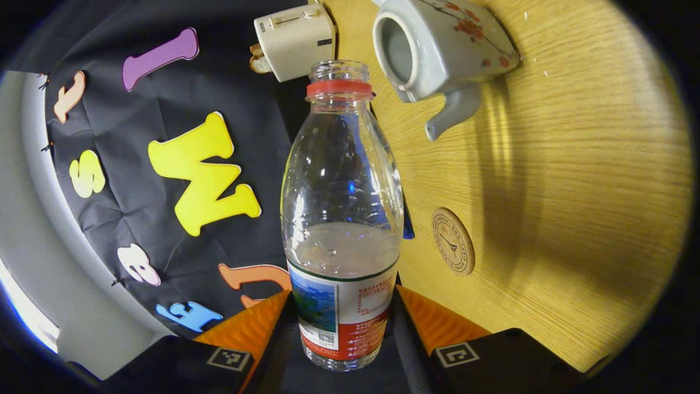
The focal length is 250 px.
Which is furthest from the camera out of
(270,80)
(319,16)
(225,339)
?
(270,80)

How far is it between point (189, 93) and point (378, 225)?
76.7 centimetres

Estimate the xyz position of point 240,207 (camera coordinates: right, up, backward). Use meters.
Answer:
(-0.310, -0.035, -0.634)

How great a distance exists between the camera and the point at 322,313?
102mm

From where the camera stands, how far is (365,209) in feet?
0.311

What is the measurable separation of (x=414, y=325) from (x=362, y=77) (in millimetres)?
129

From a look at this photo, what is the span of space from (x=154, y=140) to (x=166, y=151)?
8.1 cm

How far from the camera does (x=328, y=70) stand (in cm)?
9.2

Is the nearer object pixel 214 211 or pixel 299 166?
pixel 299 166

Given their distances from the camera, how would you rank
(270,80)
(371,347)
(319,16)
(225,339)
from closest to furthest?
(225,339) → (371,347) → (319,16) → (270,80)

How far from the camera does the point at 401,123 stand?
31.9 cm

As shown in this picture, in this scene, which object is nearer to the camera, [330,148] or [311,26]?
[330,148]

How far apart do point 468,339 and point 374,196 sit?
0.081m

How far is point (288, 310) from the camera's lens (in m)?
0.116

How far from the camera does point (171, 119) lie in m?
0.563

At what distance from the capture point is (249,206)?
2.087ft

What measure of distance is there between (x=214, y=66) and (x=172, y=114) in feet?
0.702

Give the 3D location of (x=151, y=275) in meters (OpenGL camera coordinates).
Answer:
(-0.782, -0.360, -0.663)

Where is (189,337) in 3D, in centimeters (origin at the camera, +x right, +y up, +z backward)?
(-76.4, -77.2, -77.0)

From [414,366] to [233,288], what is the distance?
0.821m

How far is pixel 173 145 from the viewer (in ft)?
1.892

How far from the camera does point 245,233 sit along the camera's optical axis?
0.666m
